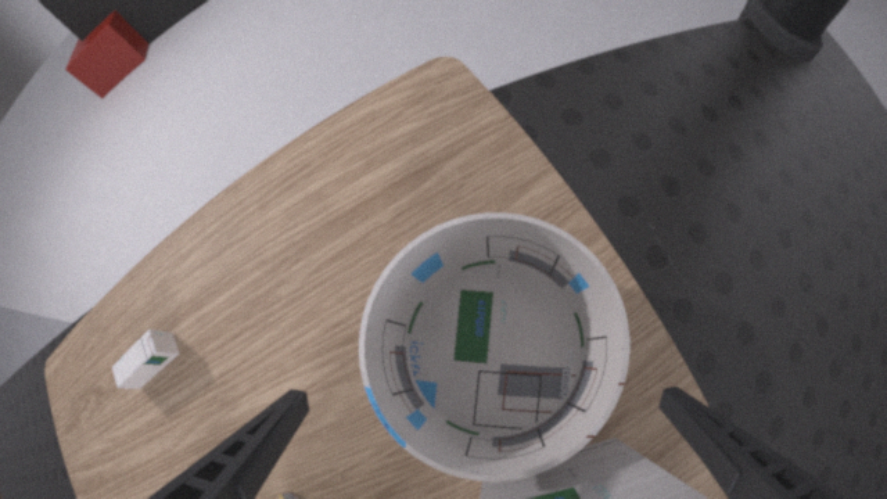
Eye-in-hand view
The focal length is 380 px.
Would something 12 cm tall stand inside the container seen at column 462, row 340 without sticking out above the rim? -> No.
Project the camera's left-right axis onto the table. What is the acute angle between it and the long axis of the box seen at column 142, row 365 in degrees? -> About 34 deg.
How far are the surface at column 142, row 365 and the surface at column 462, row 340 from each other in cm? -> About 22 cm.
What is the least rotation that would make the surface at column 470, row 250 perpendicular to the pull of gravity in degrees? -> About 86 deg.
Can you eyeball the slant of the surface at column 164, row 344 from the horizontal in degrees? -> About 90 deg.
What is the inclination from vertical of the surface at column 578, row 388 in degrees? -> About 6 deg.
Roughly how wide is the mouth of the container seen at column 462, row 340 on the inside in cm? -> About 10 cm.
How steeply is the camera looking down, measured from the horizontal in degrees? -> About 72 deg.
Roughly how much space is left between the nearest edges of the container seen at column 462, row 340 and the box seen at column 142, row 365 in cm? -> About 17 cm.
